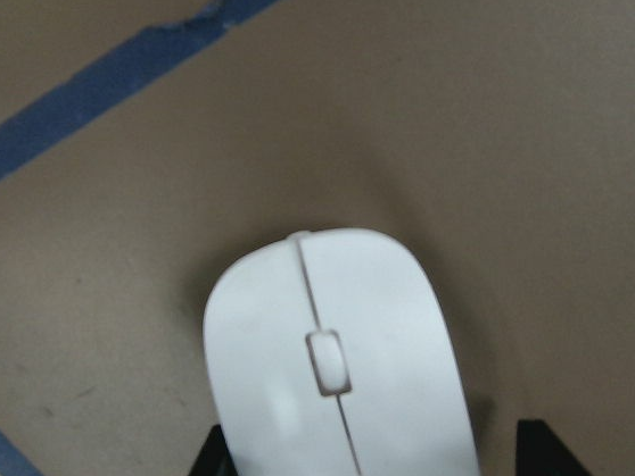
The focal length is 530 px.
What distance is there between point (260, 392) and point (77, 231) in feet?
0.196

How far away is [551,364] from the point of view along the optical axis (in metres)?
0.146

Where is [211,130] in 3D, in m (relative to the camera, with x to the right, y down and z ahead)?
(-0.025, -0.025, 0.125)

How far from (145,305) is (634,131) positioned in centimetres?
13.1

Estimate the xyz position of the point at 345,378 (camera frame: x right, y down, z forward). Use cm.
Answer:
(0.6, 3.3, 12.1)

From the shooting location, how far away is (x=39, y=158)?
12.6 centimetres

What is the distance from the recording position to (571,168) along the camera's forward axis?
13.0 centimetres

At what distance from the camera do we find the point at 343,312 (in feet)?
0.391

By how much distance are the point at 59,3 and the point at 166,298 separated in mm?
72

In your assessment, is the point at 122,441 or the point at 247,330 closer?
the point at 247,330

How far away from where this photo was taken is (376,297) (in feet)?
0.391

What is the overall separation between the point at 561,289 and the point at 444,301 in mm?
32

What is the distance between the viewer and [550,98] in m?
0.124

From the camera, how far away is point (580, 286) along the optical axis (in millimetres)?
139

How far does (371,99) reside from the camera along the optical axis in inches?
4.87

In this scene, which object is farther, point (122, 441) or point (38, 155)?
point (122, 441)

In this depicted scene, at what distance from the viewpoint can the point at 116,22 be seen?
0.118m

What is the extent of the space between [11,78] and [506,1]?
0.113 meters

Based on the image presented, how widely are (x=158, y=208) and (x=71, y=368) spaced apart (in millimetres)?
52

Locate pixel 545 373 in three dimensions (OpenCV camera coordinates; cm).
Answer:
(6.5, 3.9, 14.7)

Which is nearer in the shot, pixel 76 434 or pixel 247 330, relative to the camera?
pixel 247 330
